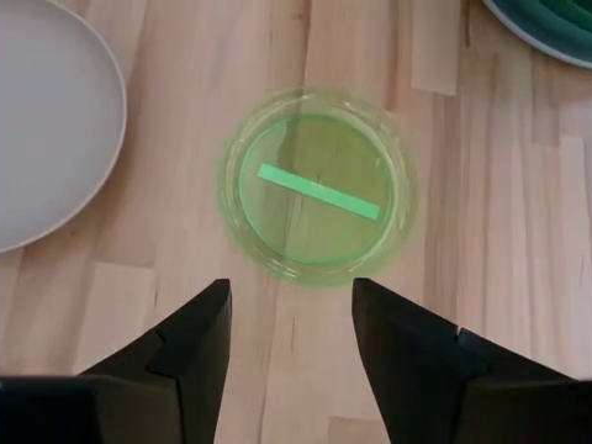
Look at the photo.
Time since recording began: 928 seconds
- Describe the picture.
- A see-through yellow-green dish with a green strip across it is on a wooden surface, with a grey plate to the left, part of a dark green round item at the top right, and two black gripper fingers at the bottom.
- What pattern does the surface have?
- It has a light wood grain made up of joined strips in varying tones.
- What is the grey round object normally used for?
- Serving or holding food
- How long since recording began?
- 928 seconds
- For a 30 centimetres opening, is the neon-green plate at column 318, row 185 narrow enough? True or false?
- true
